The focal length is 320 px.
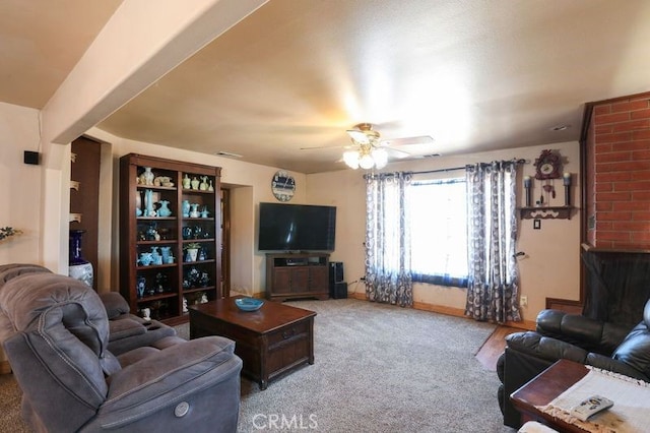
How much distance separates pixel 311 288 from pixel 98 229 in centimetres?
312

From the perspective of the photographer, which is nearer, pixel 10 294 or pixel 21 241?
pixel 10 294

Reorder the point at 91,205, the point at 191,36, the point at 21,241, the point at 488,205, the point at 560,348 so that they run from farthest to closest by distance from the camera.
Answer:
the point at 488,205 → the point at 91,205 → the point at 21,241 → the point at 560,348 → the point at 191,36

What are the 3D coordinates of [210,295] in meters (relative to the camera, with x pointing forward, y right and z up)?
(4.51, -1.62, -1.12)

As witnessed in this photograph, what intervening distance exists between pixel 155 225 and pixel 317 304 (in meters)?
2.62

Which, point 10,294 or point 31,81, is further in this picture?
point 31,81

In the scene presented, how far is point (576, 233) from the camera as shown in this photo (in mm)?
3811

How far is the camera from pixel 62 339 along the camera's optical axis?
1166 millimetres

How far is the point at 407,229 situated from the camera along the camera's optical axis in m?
4.93

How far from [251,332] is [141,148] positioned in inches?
111

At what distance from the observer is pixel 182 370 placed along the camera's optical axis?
1432mm

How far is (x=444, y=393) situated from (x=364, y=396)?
63 cm

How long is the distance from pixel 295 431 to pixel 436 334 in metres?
2.29

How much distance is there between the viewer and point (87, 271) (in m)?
3.13

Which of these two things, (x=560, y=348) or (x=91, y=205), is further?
(x=91, y=205)

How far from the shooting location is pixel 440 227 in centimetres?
472

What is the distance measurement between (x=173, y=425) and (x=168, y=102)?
228 cm

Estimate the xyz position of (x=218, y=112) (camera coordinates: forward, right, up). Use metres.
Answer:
(2.82, -0.94, 0.93)

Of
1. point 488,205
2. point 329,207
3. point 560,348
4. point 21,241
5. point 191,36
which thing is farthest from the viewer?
point 329,207

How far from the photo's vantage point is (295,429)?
6.59 feet

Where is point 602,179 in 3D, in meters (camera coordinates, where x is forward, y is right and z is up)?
(2.53, 2.22, 0.30)

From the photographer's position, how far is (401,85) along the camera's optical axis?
2.25m

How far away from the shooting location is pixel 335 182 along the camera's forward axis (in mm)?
5910
